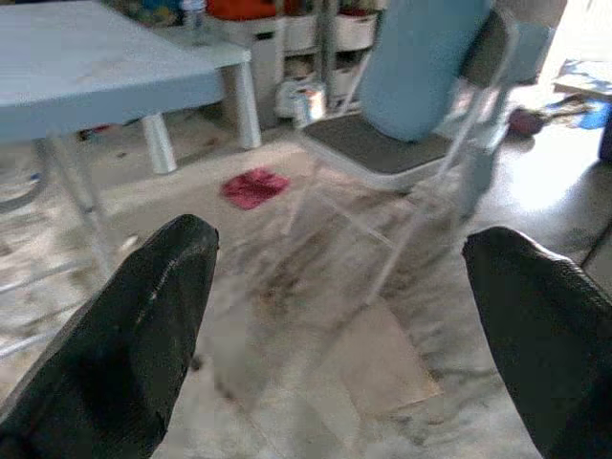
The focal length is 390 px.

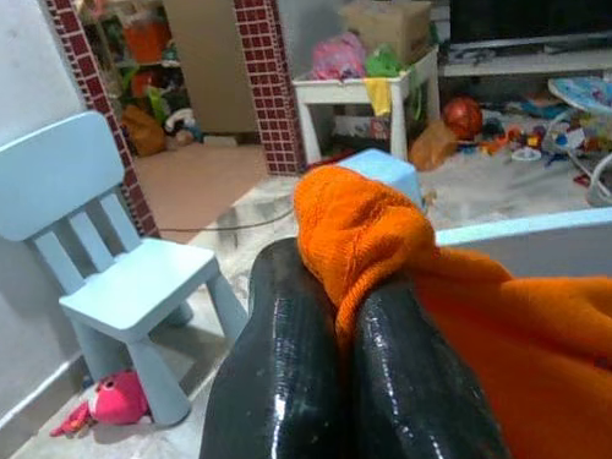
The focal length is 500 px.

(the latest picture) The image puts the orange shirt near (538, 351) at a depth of 11 cm.
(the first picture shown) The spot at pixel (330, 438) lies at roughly 86 cm from the camera.
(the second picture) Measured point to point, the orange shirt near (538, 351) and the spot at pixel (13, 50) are 128 cm apart.
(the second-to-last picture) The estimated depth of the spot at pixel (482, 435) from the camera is 86 cm.
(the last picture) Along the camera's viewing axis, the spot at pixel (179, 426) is 114 cm out.
